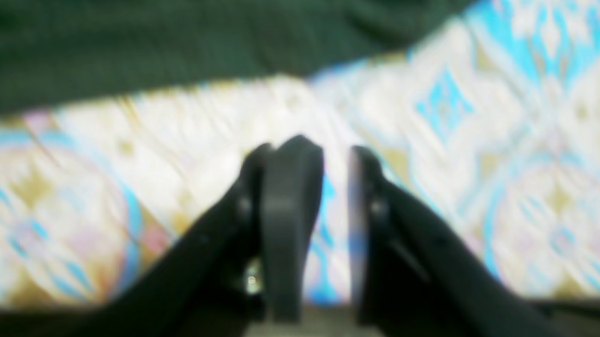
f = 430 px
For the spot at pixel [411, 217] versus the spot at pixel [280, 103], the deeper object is the spot at pixel [280, 103].
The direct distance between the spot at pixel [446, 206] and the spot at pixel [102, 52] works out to 17.3 cm.
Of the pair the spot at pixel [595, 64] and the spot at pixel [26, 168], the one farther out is the spot at pixel [595, 64].
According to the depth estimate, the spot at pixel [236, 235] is 8.6 cm from the camera.
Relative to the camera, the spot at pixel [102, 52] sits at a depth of 19.3 cm.
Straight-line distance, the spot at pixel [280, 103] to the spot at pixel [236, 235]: 12.4 cm.
